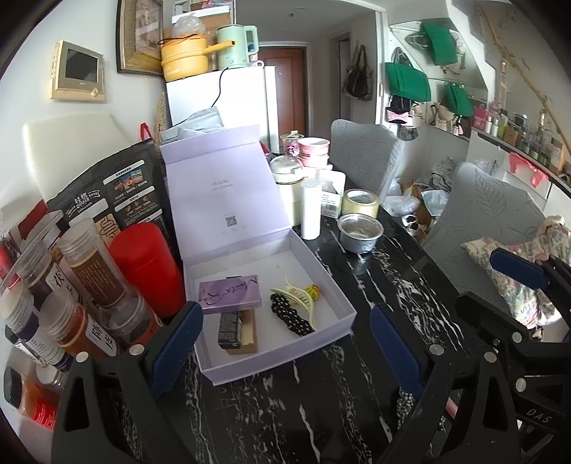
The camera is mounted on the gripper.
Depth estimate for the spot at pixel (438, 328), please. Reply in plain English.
The camera sees the spot at pixel (438, 328) at a depth of 0.292 m.
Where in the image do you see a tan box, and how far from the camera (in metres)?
(248, 333), 0.280 m
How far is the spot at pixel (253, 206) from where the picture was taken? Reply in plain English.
The distance between the lens and the spot at pixel (253, 206) is 0.427 m.
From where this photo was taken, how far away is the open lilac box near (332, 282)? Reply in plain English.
The range from the camera to the open lilac box near (332, 282) is 0.329 m.
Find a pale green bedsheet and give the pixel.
There isn't a pale green bedsheet in this view.
